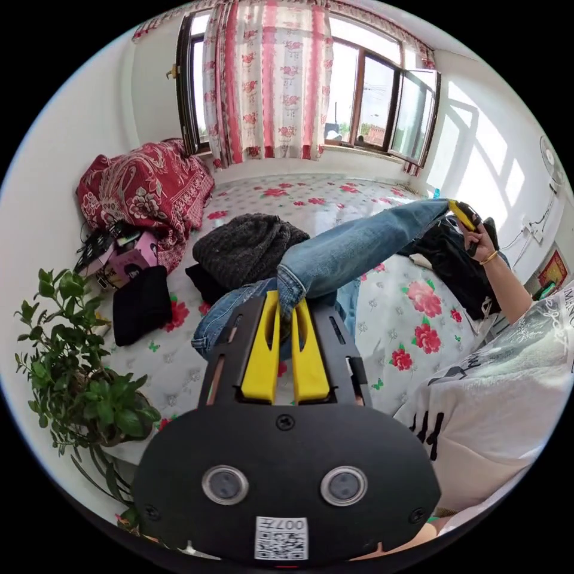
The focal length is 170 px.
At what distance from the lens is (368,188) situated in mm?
1428

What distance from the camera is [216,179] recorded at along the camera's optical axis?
1264 millimetres

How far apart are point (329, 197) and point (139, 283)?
134.6 cm

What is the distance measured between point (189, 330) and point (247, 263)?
30.6 centimetres

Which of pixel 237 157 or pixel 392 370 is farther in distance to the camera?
pixel 237 157

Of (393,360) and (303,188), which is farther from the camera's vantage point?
(303,188)

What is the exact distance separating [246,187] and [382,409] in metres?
1.691

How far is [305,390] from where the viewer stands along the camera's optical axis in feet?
0.204

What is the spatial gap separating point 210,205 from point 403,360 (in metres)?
1.467

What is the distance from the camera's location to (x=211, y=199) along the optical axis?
1181mm

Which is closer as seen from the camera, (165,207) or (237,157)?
(165,207)

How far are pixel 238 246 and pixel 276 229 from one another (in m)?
0.135

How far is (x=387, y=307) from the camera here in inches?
22.18

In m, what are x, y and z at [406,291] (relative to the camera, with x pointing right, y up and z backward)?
(0.499, -0.002, -0.610)

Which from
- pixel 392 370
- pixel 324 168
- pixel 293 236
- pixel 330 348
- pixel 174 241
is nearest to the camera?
pixel 330 348

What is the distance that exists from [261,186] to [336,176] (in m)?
0.876

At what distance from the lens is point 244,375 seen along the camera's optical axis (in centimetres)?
6.6

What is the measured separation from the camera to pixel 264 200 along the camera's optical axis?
1.118 m

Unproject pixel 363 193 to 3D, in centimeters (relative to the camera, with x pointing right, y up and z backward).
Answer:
(69.5, 90.5, -132.0)

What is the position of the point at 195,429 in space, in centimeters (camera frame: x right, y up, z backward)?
(-3.2, -4.7, -4.0)

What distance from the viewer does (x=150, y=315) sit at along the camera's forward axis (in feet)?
1.440

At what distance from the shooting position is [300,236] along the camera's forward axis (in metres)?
0.565

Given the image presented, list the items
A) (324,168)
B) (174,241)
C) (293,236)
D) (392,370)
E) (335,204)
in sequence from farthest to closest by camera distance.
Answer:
1. (324,168)
2. (335,204)
3. (174,241)
4. (293,236)
5. (392,370)
